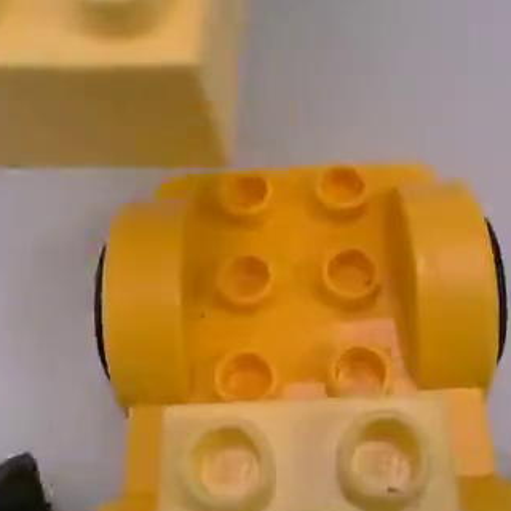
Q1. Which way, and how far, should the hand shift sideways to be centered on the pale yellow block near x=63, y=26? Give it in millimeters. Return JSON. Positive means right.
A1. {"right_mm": -24}

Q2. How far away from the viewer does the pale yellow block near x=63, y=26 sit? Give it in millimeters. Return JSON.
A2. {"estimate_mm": 60}

